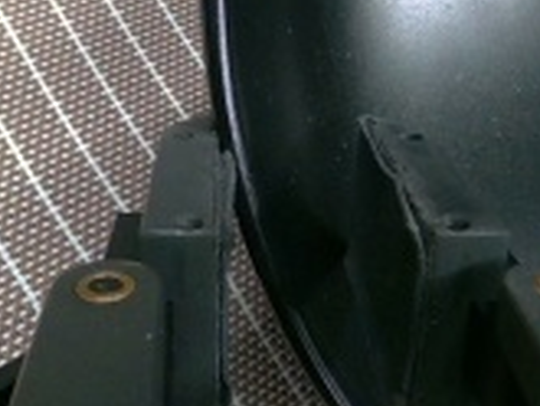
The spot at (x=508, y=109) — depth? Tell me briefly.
The spot at (x=508, y=109) sits 14.8 cm from the camera.
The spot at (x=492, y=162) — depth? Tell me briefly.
The spot at (x=492, y=162) sits 14.5 cm from the camera.
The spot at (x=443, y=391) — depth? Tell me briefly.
The spot at (x=443, y=391) sits 8.2 cm from the camera.
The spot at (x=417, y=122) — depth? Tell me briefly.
The spot at (x=417, y=122) sits 13.8 cm from the camera.
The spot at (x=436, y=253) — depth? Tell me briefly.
The spot at (x=436, y=253) sits 7.7 cm from the camera.
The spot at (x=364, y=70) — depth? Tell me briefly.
The spot at (x=364, y=70) sits 13.1 cm from the camera.
